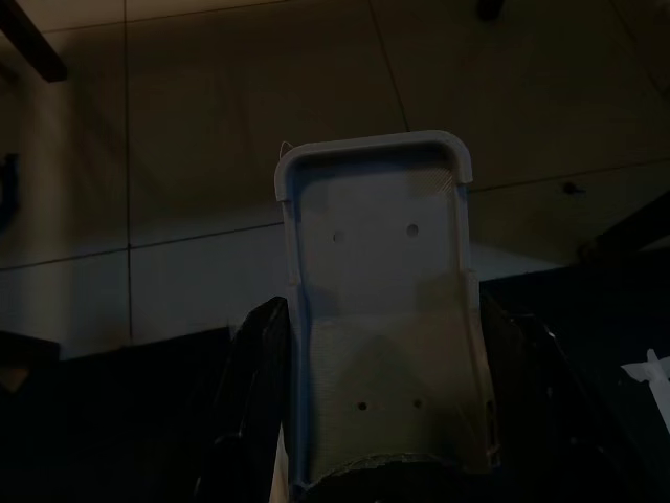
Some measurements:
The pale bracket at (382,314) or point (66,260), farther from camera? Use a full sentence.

Of the pale bracket at (382,314) and point (66,260), the one with the larger depth is point (66,260).

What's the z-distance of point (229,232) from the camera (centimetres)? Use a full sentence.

Point (229,232) appears at a camera distance of 80.9 cm.

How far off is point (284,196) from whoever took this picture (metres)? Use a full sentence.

Seen from the camera, point (284,196) lies at a depth of 0.107 m.

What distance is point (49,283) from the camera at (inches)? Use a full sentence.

The camera is separated from point (49,283) by 30.5 in.

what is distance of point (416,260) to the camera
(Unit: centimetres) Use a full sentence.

The distance from the camera to point (416,260) is 10.8 cm.

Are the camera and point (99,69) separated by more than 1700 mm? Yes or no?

no

